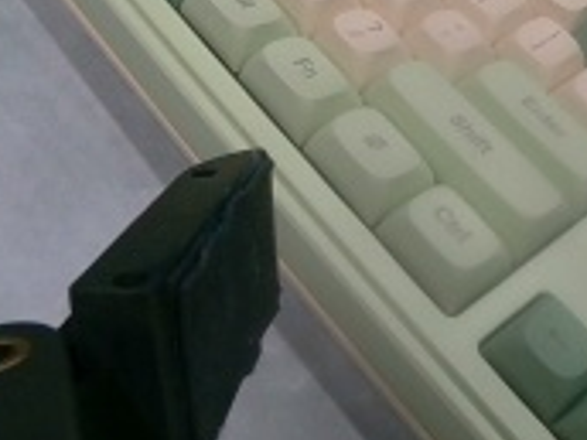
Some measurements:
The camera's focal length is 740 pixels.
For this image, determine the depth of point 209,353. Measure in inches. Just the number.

3.2

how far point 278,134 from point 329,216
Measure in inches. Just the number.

0.9

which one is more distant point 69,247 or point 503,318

point 69,247

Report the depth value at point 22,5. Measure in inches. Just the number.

7.8

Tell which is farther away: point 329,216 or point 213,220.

point 329,216

